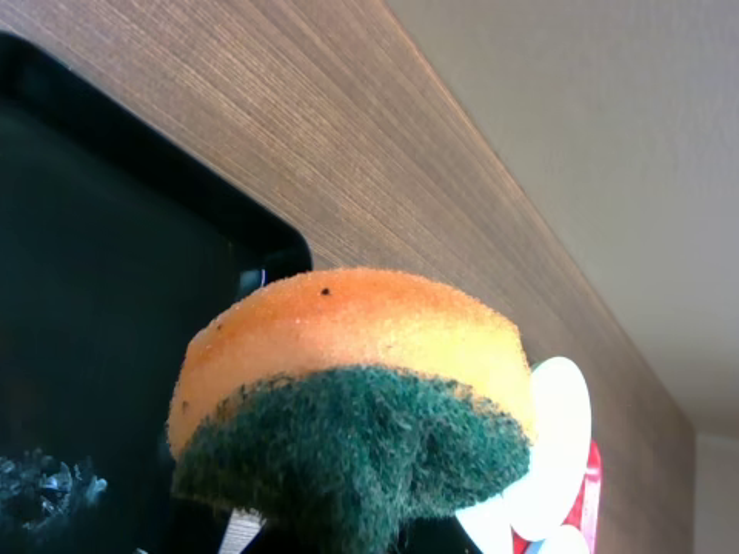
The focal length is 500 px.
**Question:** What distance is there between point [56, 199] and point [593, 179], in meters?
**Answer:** ~0.49 m.

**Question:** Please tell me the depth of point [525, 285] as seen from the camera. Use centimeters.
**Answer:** ~56 cm.

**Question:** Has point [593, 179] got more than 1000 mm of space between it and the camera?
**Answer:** No.

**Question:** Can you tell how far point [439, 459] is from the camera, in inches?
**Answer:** ~3 in.

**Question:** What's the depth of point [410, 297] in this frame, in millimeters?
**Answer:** ~77 mm.

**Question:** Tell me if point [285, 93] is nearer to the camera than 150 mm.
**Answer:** No.

